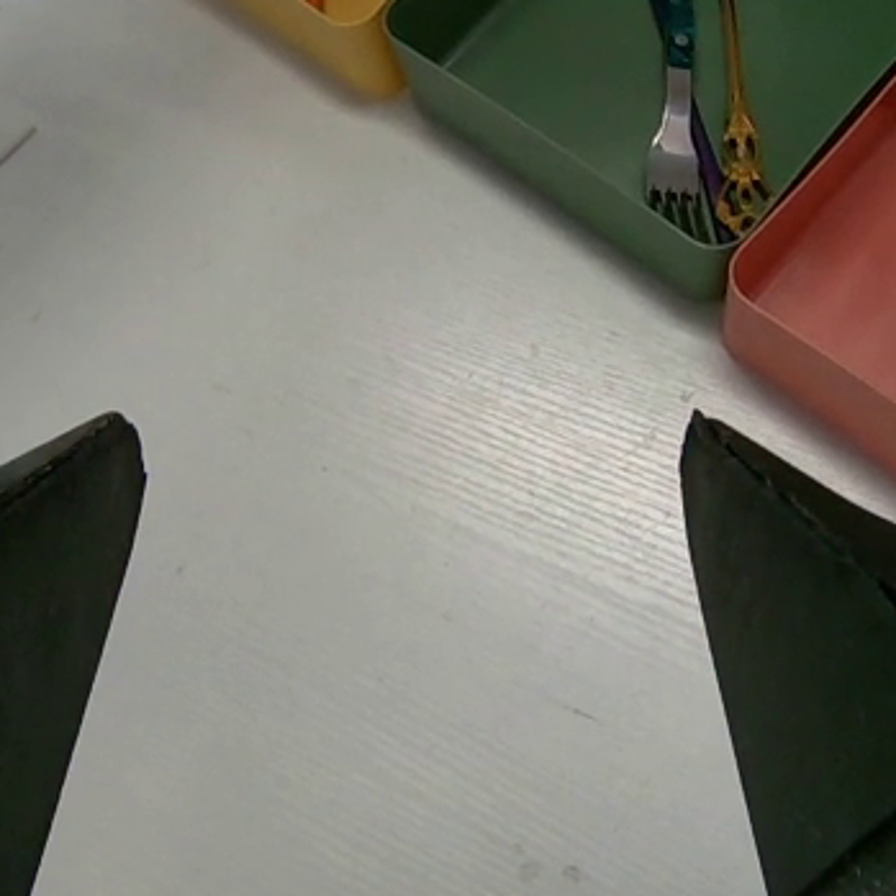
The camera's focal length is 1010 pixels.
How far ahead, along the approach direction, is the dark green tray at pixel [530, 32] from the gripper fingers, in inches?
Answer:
13.0
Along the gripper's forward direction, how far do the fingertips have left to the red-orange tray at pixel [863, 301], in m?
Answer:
0.182
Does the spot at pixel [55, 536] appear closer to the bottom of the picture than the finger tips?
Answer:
yes
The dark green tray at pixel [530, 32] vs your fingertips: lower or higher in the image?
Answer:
higher
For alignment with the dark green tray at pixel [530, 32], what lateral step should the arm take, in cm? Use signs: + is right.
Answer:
4.1
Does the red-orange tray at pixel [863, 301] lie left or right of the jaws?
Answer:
right
